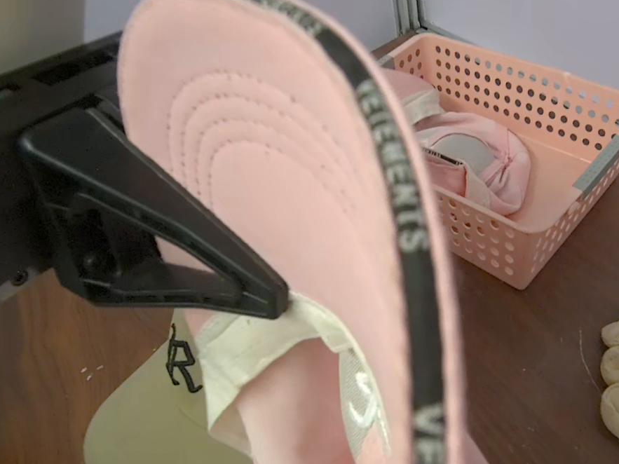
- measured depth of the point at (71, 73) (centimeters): 17.4
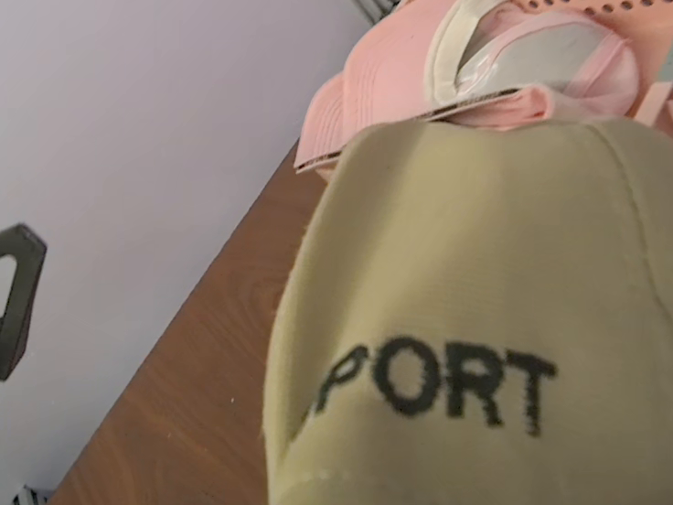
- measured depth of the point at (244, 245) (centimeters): 70.1
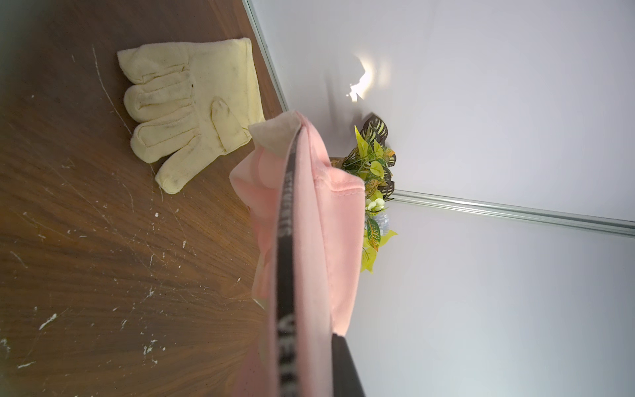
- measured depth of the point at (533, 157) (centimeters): 47.6
